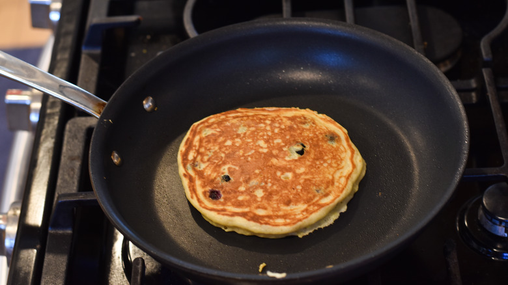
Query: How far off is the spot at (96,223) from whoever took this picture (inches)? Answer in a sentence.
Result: The distance between the lens and the spot at (96,223) is 22.1 inches.
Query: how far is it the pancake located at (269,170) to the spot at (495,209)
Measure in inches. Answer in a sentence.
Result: distance from the pancake located at (269,170) to the spot at (495,209) is roughly 6.4 inches
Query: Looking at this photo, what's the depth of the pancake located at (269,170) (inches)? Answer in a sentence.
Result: The picture puts the pancake located at (269,170) at a depth of 21.5 inches.
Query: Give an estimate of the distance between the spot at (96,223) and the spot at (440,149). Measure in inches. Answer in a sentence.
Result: A string stretched from the spot at (96,223) to the spot at (440,149) would measure 10.5 inches.
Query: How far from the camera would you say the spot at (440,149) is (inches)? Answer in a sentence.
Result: The spot at (440,149) has a depth from the camera of 21.4 inches.
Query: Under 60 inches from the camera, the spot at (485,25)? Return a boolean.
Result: true
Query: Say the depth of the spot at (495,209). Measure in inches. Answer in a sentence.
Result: From where the picture was taken, the spot at (495,209) is about 19.8 inches away.
